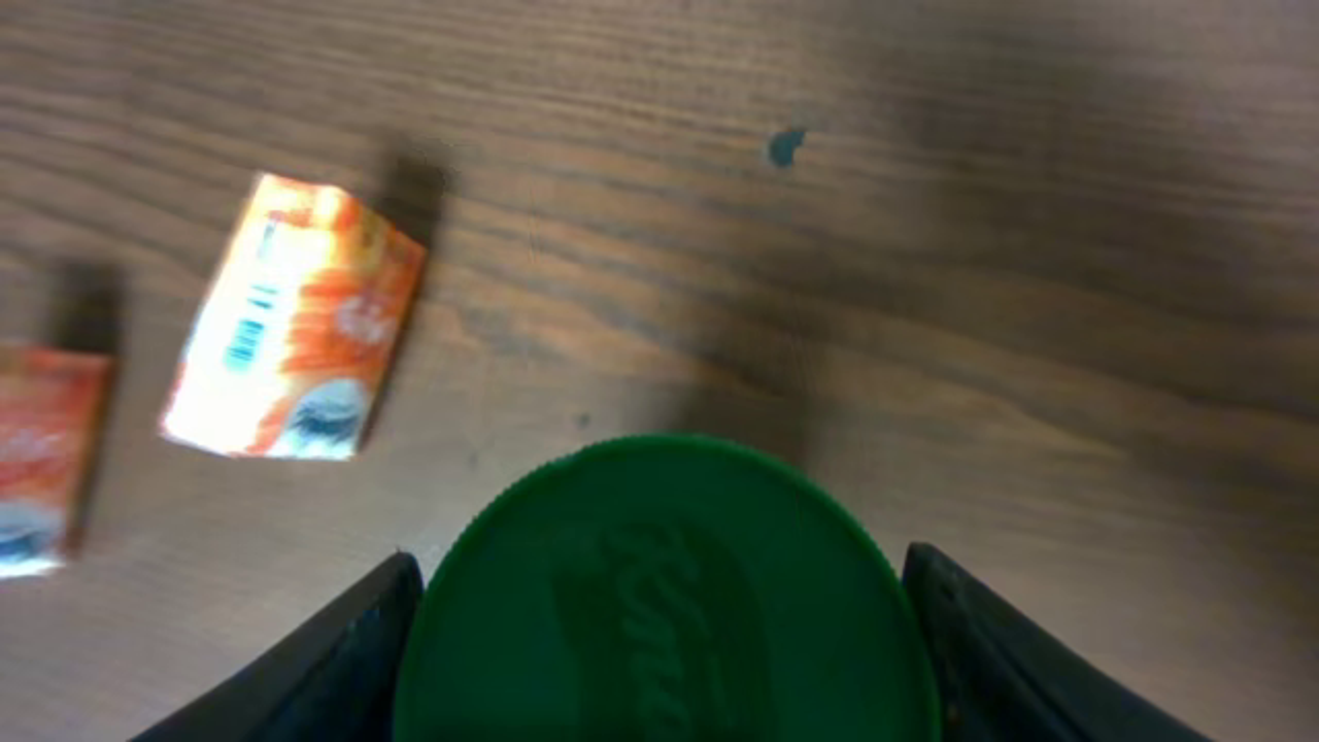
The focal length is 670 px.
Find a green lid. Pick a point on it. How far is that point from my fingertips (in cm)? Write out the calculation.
Where the fingertips would meet: pixel (651, 613), depth ≈ 9.5 cm
Green lid: pixel (666, 600), depth ≈ 7.9 cm
Forward = object depth - fingertip depth = 7.9 - 9.5 = -1.6 cm
Right of the fingertips ≈ 0.2 cm
Down from the fingertips ≈ -0.7 cm
Total distance = √(forward² + right² + down²) = √((-1.6)² + 0.2² + (-0.7)²) = 1.8 cm
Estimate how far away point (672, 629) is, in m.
0.078
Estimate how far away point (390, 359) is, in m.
0.223
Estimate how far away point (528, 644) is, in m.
0.078
